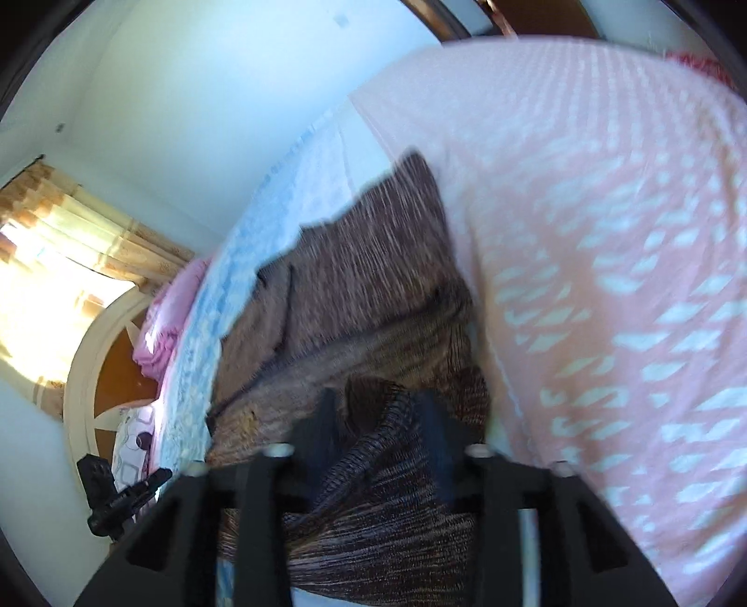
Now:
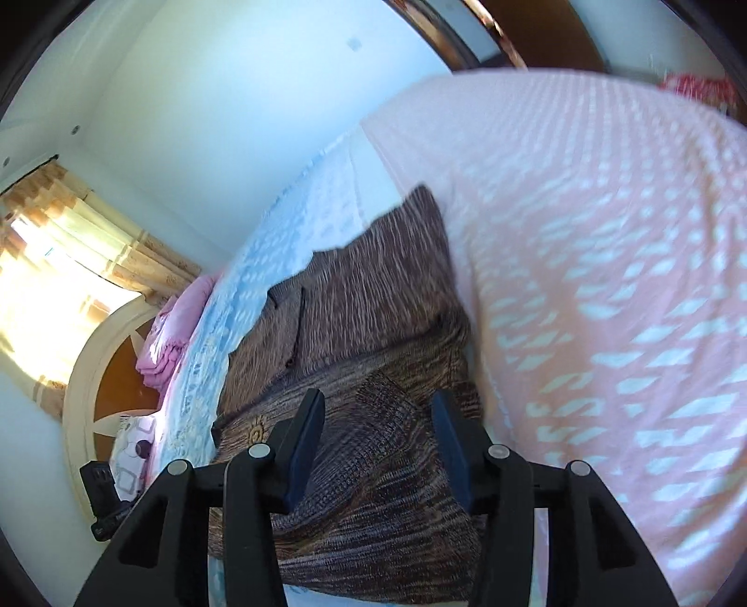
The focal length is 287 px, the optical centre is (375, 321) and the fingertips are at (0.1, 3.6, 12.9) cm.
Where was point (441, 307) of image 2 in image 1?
[439, 280]
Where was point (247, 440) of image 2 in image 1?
[239, 429]
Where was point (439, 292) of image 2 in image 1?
[435, 263]
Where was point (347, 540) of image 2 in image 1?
[341, 543]
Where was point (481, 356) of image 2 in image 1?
[486, 334]
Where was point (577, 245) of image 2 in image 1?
[590, 211]
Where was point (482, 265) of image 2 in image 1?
[484, 232]
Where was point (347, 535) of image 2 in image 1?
[341, 538]
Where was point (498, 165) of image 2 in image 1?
[496, 129]
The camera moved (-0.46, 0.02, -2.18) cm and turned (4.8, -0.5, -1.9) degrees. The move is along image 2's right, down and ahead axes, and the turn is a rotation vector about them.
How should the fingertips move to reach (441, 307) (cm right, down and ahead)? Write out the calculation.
Match in image 1: (439, 280)
Lens distortion: small
Corrected for the turn = (439, 280) rotated by (-4.8, 0.5, 1.9) degrees = (442, 306)
Parallax in x = 442 - 441 = 1 px, too small to triangulate
Depth by eye ≈ 19.3 cm
Right of the camera ≈ 4.6 cm
Down from the camera ≈ -1.0 cm
Offset = (right, down, depth) - fingertips = (4.6, -1.0, 19.3) - (0.1, 3.6, 12.9) = (4.5, -4.6, 6.4) cm
Between the fingers? no
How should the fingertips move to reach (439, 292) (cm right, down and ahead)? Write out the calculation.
Match in image 1: (435, 263)
Lens distortion: small
Corrected for the turn = (435, 263) rotated by (-4.8, 0.5, 1.9) degrees = (438, 290)
Parallax in y = 290 - 292 = -2 px, too small to triangulate
Depth by eye ≈ 20.0 cm
Right of the camera = (x - centre x) · depth / focal length = (439 - 375) · 20.0 / 287 = 4.5 cm
Down from the camera = (y - centre y) · depth / focal length = (292 - 321) · 20.0 / 287 = -2.0 cm
Offset = (right, down, depth) - fingertips = (4.5, -2.0, 20.0) - (0.1, 3.6, 12.9) = (4.4, -5.6, 7.1) cm
Between the fingers? no
